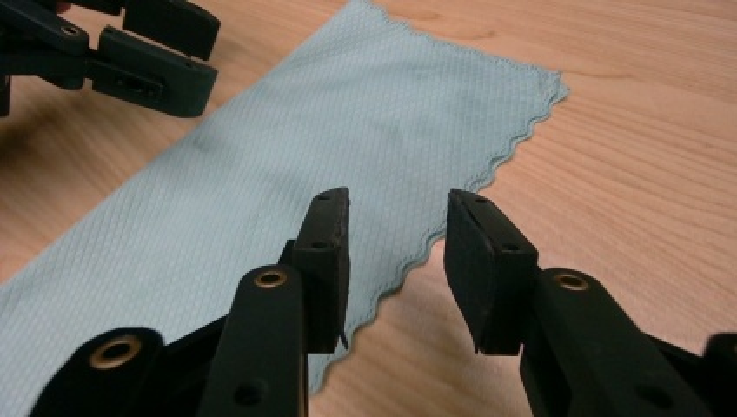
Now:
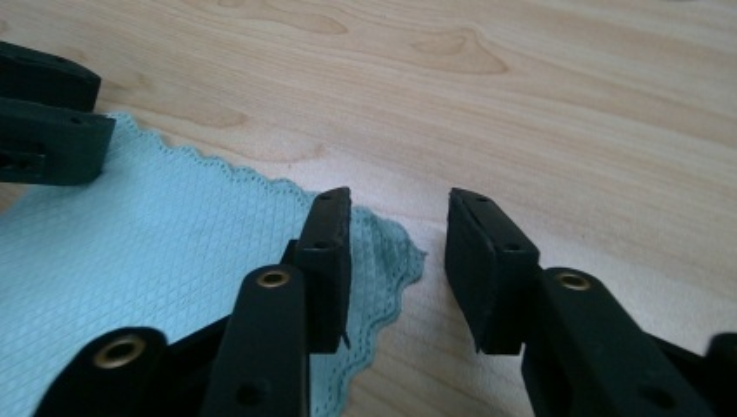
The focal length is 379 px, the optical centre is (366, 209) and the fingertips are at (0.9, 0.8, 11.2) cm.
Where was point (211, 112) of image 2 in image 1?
[414, 11]
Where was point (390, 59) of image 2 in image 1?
out of view
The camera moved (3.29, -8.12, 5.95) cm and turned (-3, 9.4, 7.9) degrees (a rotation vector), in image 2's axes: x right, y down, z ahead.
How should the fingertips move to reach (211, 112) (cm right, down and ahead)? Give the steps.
Match in image 1: (414, 11)
Lens distortion: small
With the camera's turn undone = (414, 11) rotated by (3, -9.4, -7.9) degrees = (322, -15)
Disparity in y = -15 - 112 = -127 px
Pixels from centre = -15 - 209 = -224 px
Depth = (focal length × move down - pixels from centre × move ahead) / disparity = (379 × (-8.12) - (-224) × 5.95) / (-127) = (-3077.48 - (-1332.8)) / (-127) = -1744.68 / (-127) = 13.7 cm
Right of the camera = (x - centre x) × depth / focal length = (211 - 366) × 13.7 / 379 = -5.6 cm
Down from the camera = (y - centre y) × depth / focal length = (112 - 209) × 13.7 / 379 = -3.5 cm
From the fingertips = (right, down, depth) - fingertips = (-5.6, -3.5, 13.7) - (0.9, 0.8, 11.2) = (-6.5, -4.3, 2.5) cm
Would the fingertips close on that exact spot? no
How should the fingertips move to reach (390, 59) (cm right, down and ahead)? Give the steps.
Match in image 1: out of view, so can't triangulate
Depth by eye ≈ 14.8 cm
Right of the camera = (x - centre x) × depth / focal length = (390 - 366) × 14.8 / 379 = 0.9 cm
Down from the camera = (y - centre y) × depth / focal length = (59 - 209) × 14.8 / 379 = -5.9 cm
From the fingertips = (right, down, depth) - fingertips = (0.9, -5.9, 14.8) - (0.9, 0.8, 11.2) = (0.0, -6.7, 3.6) cm
Would the fingertips close on that exact spot? no
